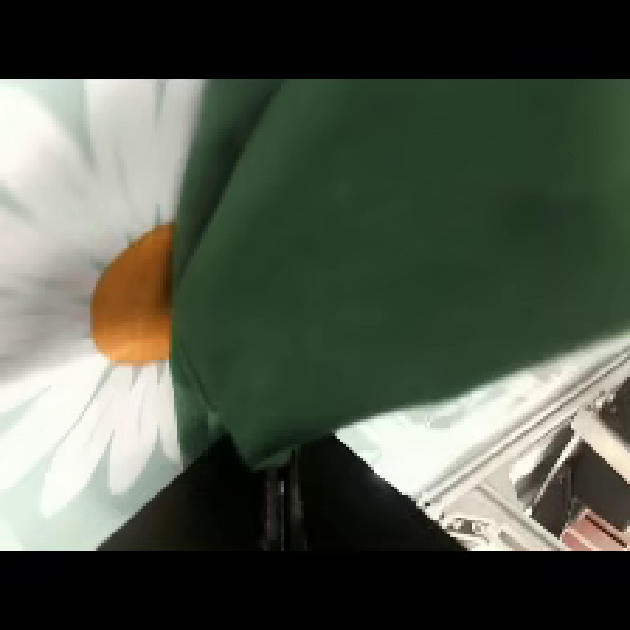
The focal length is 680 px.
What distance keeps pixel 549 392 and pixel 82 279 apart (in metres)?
0.41

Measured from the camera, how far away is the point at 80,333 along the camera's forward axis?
14.2cm

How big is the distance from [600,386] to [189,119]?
0.53 metres

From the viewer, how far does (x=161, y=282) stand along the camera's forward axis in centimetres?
15.0

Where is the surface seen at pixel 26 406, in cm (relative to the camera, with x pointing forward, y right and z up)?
(14.2, -5.6, -1.7)

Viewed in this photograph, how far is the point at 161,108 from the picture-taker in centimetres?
12.7

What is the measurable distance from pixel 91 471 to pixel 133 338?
39 millimetres

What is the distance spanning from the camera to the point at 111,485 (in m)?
0.18

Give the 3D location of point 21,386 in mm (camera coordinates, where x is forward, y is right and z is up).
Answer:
(139, -56, -12)

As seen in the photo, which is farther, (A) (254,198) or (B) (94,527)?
(B) (94,527)

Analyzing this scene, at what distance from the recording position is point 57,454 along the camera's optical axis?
15.7 cm

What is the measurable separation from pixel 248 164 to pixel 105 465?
8.7cm

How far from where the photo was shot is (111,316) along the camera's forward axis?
0.14m

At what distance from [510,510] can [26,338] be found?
0.40 meters

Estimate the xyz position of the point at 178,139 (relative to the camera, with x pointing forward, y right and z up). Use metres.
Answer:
(0.133, -0.023, 0.037)

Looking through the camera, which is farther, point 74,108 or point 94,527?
point 94,527

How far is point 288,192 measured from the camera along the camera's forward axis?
131 millimetres

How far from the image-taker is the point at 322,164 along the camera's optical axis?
13.1 centimetres

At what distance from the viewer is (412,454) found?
1.119ft

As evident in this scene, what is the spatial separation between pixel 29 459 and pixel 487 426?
318 mm
